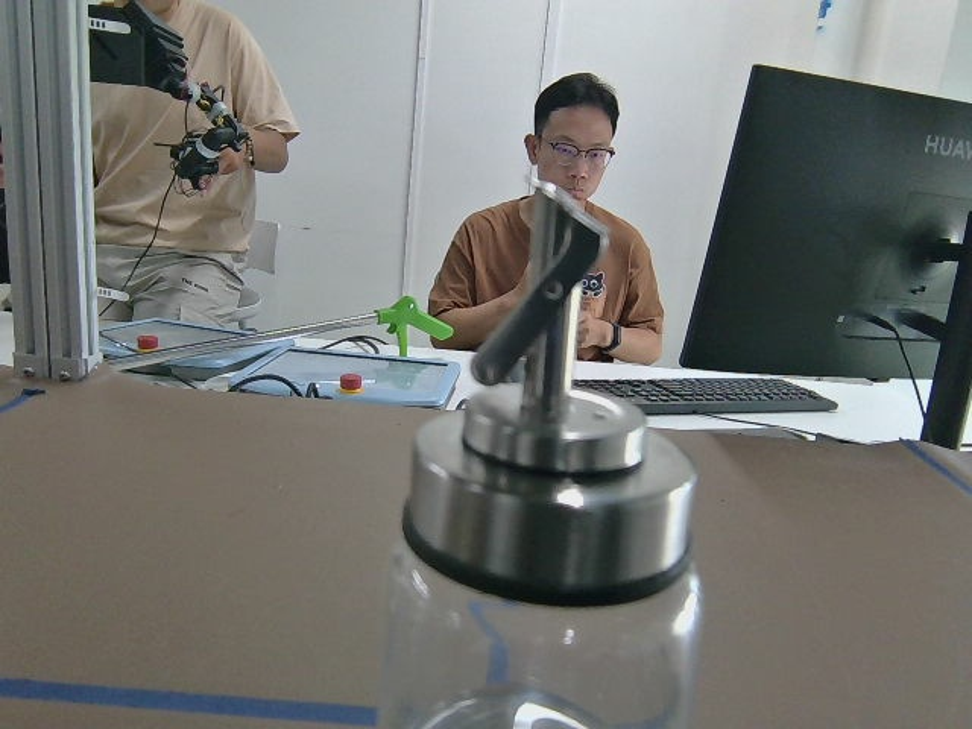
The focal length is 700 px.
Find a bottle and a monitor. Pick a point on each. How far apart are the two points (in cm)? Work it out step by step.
Bottle: at (544, 593), depth ≈ 10.6 cm
Monitor: at (845, 204), depth ≈ 74.6 cm
Gap across the image ≈ 42.3 cm
Depth gap = 74.6 − 10.6 = 64.0 cm
Distance = √(gap across the image² + depth gap²) = √(42.3² + 64.0²) = 76.7 cm
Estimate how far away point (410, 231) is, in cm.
250.6
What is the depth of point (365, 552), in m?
0.406
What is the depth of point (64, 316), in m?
0.620
